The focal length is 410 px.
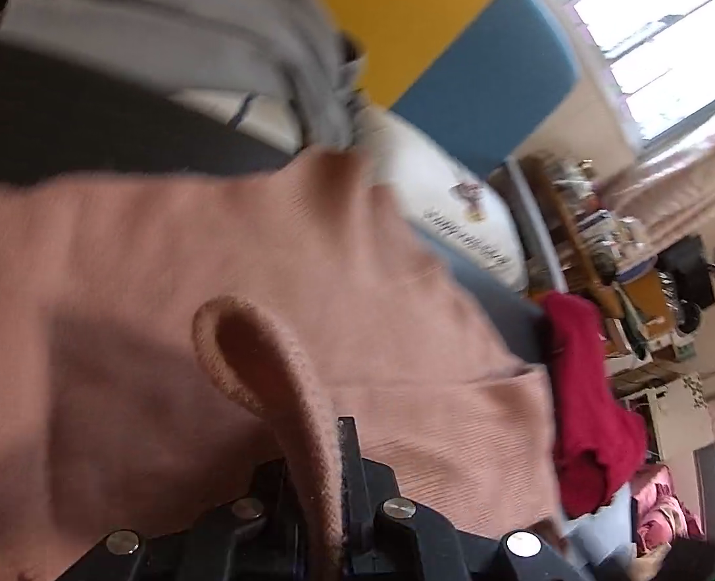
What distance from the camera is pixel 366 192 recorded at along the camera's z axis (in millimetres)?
318

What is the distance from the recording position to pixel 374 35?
693 mm

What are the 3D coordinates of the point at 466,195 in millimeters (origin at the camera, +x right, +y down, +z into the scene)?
(223, -194, 784)

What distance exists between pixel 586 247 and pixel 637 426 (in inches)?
31.08

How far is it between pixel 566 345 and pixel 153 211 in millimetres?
527

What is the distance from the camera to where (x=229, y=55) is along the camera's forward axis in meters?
0.444

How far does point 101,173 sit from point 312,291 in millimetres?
154

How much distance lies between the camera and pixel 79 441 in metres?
0.124

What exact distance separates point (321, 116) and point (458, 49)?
0.403 metres

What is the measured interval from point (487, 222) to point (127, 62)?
0.713 metres

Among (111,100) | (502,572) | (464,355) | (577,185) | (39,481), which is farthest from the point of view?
(577,185)

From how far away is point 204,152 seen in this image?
268mm

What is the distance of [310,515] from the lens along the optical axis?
7.6 centimetres

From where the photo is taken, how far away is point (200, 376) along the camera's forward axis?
0.571ft

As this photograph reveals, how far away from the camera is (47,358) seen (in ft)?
0.400

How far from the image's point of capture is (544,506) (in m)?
0.317

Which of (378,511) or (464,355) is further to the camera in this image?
(464,355)

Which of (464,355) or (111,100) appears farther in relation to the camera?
(464,355)

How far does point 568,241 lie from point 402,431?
124.0 centimetres

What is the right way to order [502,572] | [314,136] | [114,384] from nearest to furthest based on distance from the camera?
[502,572], [114,384], [314,136]

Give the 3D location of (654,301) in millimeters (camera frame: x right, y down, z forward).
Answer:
(1708, 34, 1844)

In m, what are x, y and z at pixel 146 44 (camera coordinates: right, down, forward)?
(-0.247, -0.306, 0.374)

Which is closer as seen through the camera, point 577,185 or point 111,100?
point 111,100
